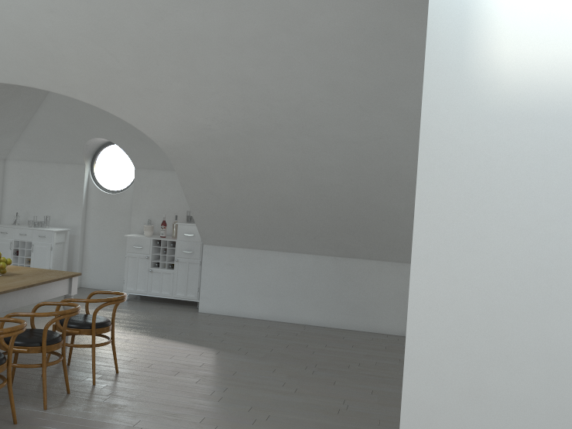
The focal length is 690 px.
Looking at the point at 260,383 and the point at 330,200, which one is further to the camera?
the point at 330,200

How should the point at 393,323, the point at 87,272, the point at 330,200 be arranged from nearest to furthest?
the point at 330,200 < the point at 393,323 < the point at 87,272

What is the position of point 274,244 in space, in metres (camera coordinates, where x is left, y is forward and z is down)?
(0.15, 8.87, 0.38)

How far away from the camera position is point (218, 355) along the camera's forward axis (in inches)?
276

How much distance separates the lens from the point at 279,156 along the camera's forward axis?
289 inches

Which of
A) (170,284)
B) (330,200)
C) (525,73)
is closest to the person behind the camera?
(525,73)

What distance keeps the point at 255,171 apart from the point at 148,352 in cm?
226

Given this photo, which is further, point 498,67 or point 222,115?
point 222,115

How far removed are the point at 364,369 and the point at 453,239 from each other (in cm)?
362

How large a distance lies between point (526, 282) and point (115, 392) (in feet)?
11.4

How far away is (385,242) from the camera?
8386 mm

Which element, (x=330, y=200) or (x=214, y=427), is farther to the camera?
(x=330, y=200)

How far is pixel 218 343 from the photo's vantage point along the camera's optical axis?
297 inches

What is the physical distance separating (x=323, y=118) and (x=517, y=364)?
3.68 meters

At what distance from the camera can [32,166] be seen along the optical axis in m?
10.4

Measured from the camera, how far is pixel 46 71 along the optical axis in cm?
683

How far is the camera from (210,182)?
314 inches

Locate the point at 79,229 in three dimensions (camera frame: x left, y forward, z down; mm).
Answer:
(3136, 10304, 230)

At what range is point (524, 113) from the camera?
3525mm

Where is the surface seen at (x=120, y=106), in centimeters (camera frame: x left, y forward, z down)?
(174, 709, -113)

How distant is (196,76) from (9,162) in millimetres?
5284

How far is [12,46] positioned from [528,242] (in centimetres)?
530

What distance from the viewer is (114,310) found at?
6.08 m
